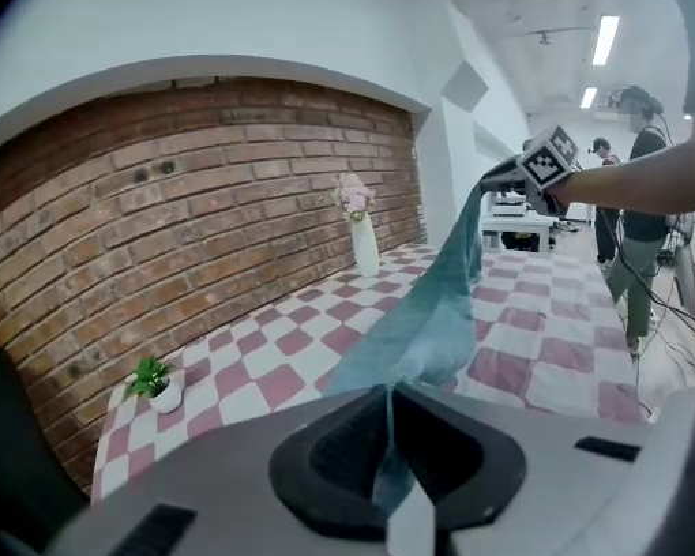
From the viewpoint of this photo, the point at [289, 344] is 41.3 centimeters away.
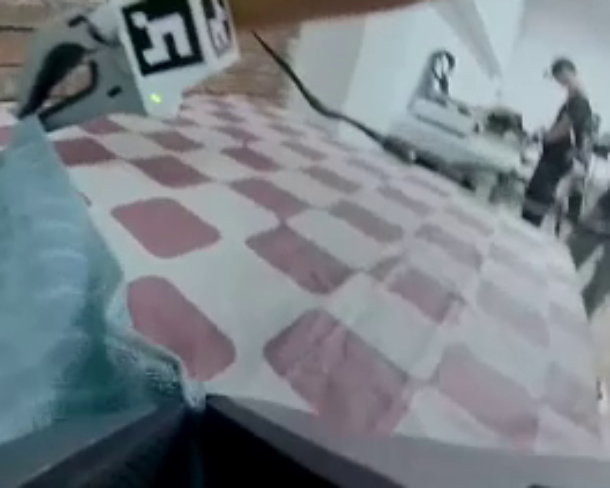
From the viewpoint of this photo, the point at [486, 412] is 22.4 centimeters away.
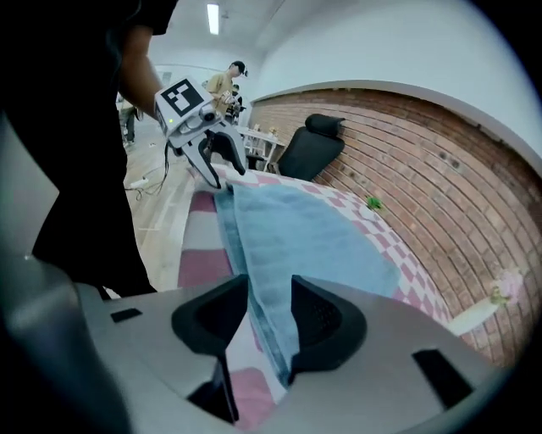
From the viewpoint of this photo, the point at [339, 196] is 53.9 centimeters away.
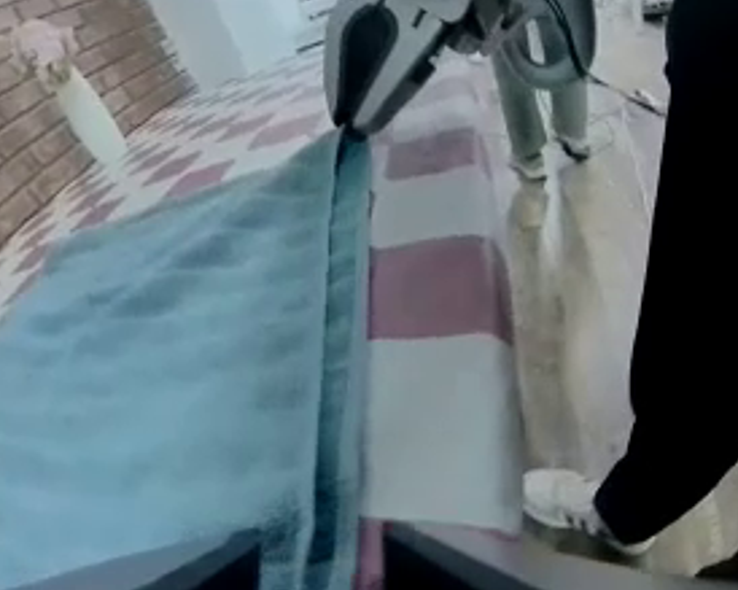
From the viewpoint of this photo, the point at [491, 569] is 7.6 centimeters away.
